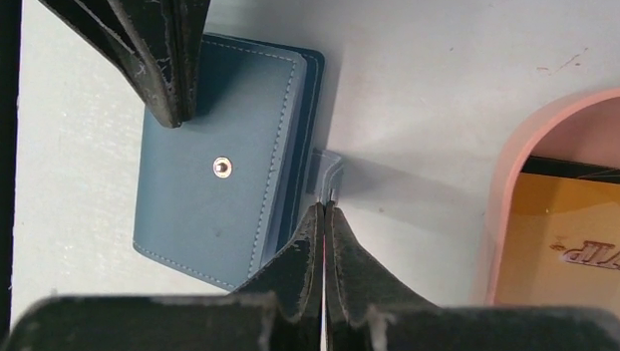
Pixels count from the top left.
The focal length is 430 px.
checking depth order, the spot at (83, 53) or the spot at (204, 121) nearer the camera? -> Closer: the spot at (204, 121)
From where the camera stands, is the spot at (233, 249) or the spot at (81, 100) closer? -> Pretty sure it's the spot at (233, 249).
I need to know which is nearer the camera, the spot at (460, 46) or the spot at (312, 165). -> Looks like the spot at (460, 46).
